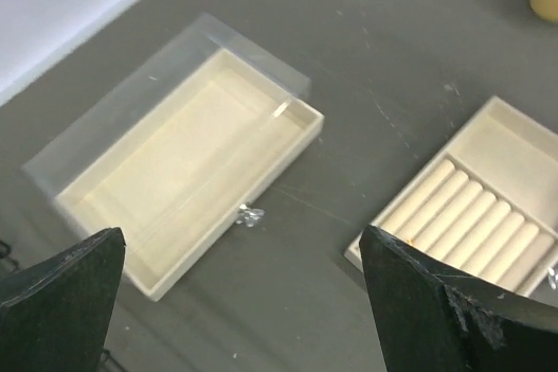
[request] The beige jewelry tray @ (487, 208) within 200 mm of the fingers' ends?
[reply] No
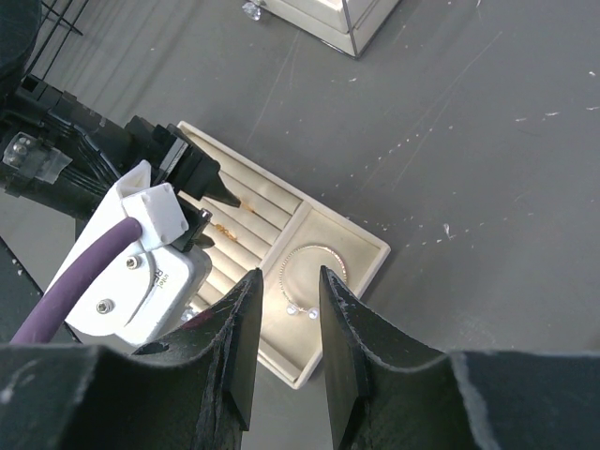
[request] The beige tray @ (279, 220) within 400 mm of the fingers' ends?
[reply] Yes
